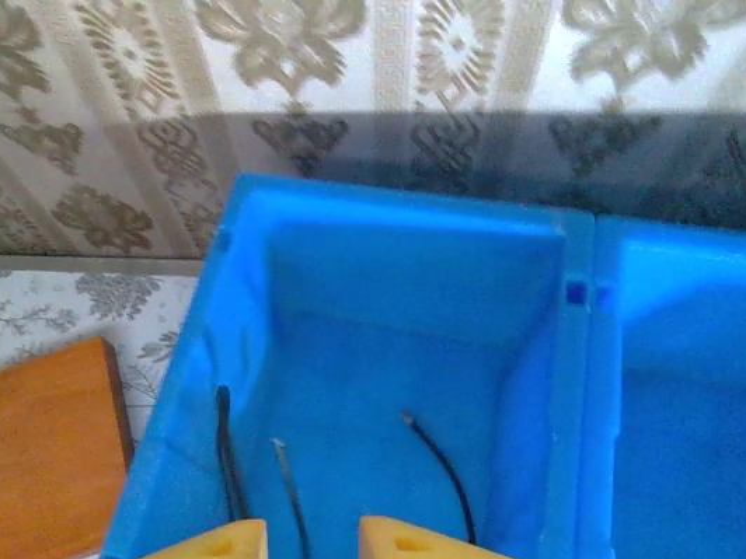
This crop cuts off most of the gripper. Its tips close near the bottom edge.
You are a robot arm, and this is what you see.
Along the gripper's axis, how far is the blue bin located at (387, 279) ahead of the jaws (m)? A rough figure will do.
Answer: 0.19
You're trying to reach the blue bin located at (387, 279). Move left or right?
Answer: right
